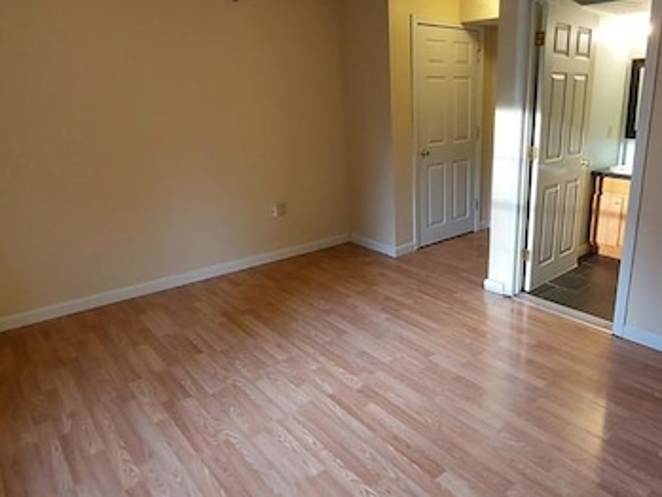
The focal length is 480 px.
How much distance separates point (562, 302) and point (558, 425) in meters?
1.33

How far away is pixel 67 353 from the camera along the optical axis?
3.06 m

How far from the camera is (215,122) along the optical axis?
12.5 feet

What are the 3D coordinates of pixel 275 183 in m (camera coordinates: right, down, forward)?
(-0.42, -0.57, 4.23)

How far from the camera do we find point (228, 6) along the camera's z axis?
144 inches

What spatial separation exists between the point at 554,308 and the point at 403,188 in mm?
1677

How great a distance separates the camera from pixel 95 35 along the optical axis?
327 centimetres

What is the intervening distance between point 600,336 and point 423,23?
279 cm

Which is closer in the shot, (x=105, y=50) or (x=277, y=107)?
(x=105, y=50)

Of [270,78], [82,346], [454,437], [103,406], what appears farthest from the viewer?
[270,78]

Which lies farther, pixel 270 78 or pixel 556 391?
pixel 270 78

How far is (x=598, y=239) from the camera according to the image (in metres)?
3.87

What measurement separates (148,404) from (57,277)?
4.86 ft

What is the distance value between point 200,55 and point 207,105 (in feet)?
1.14

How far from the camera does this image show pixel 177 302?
3.68m

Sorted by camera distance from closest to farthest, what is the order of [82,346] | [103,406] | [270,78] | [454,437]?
[454,437]
[103,406]
[82,346]
[270,78]

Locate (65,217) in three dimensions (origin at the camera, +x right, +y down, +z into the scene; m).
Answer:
(-1.67, -0.21, 3.45)

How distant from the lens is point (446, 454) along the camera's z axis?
1.95 metres

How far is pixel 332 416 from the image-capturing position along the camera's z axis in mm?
2264

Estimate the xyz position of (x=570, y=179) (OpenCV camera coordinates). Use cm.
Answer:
(182, -52, 336)

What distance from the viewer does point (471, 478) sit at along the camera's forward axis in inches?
71.3

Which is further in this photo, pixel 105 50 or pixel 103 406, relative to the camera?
pixel 105 50

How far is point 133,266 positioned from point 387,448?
2.50 metres
